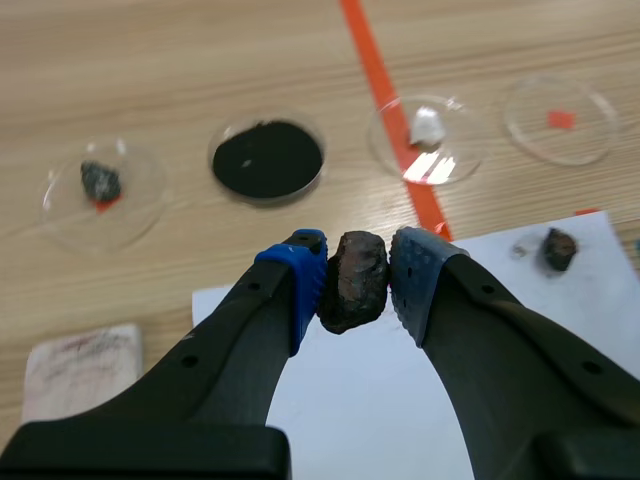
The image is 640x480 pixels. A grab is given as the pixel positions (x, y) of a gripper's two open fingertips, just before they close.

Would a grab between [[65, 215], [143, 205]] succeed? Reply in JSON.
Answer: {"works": false, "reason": "slips"}

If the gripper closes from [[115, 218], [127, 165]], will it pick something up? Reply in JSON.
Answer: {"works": false, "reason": "slips"}

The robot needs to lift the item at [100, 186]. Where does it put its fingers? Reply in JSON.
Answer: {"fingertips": [[77, 208], [133, 170]]}

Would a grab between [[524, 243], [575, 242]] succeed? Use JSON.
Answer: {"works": true}

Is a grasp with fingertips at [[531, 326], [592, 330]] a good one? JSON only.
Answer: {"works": false, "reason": "misses"}

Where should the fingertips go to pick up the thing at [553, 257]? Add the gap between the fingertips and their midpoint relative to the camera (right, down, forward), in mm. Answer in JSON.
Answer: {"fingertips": [[526, 253], [580, 252]], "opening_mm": 38, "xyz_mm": [156, 4, 265]}

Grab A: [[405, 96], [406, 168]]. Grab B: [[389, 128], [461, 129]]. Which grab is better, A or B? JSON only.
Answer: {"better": "B", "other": "slips"}

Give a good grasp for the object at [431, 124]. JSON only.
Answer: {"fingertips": [[422, 98], [426, 169]]}

